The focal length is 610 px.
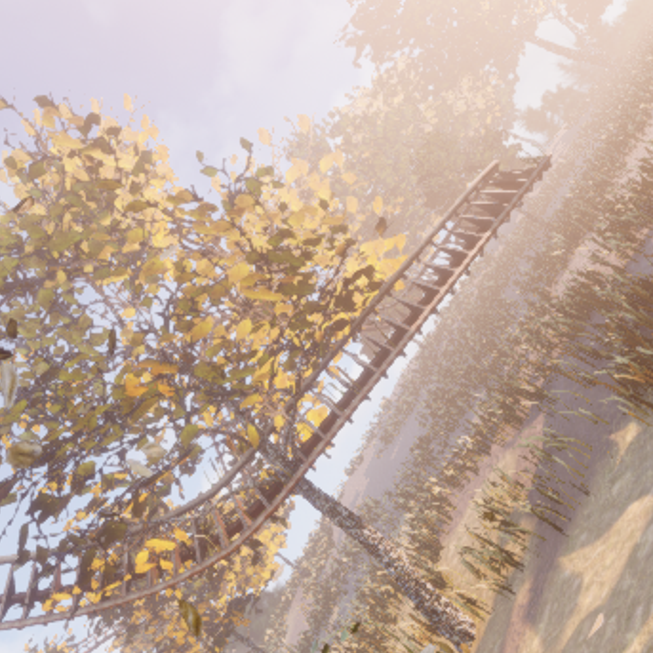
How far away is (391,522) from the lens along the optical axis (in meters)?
38.8

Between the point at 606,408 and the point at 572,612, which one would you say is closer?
the point at 572,612

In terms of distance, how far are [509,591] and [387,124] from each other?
57.7 meters

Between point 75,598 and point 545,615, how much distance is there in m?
14.8

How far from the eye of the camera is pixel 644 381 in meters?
14.1

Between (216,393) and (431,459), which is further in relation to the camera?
(431,459)

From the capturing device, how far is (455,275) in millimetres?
20608

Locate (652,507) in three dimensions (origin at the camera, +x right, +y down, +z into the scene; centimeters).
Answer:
(570, 313, 1136)

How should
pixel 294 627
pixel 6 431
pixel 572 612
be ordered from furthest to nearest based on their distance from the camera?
pixel 294 627 > pixel 6 431 > pixel 572 612

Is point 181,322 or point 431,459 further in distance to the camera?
point 431,459

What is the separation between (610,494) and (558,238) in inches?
951

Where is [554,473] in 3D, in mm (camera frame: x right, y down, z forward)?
(6280, 3987, 17662)

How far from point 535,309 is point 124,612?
93.5ft

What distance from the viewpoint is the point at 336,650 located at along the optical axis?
119 feet

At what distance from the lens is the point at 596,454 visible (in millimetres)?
15832

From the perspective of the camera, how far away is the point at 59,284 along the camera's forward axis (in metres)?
19.7

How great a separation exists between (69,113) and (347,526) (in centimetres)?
1619

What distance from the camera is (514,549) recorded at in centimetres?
1778

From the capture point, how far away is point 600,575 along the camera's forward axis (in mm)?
11786

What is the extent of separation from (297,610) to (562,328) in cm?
4585

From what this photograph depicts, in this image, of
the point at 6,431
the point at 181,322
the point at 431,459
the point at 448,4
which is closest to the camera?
the point at 181,322

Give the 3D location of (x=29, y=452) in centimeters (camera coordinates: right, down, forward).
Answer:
(-311, 128, 631)

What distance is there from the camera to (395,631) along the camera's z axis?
85.8ft
